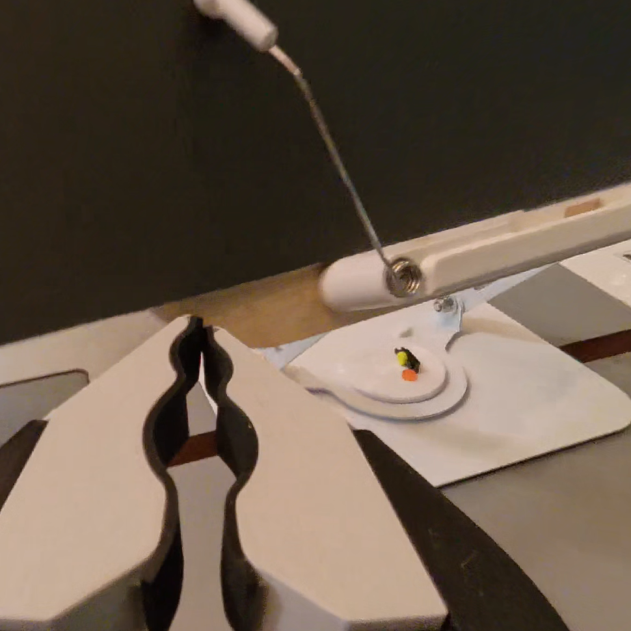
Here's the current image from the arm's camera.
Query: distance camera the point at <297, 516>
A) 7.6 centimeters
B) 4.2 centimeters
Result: A) 7.6 centimeters
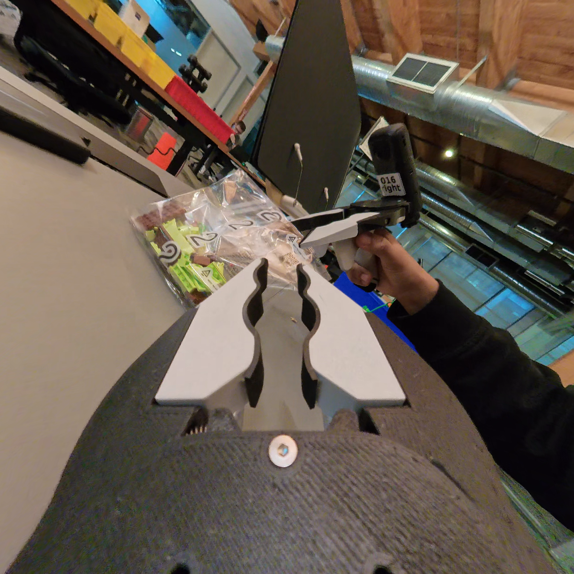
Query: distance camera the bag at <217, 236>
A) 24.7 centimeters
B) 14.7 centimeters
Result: A) 24.7 centimeters
